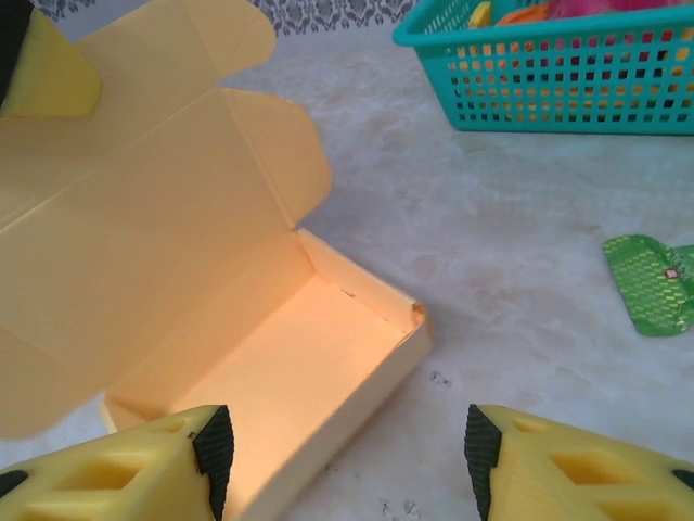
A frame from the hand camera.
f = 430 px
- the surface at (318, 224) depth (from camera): 382 millimetres
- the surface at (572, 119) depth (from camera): 359 millimetres
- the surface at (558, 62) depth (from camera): 322 millimetres
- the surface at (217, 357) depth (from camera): 280 millimetres
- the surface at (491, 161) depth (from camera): 377 millimetres
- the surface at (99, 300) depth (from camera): 213 millimetres
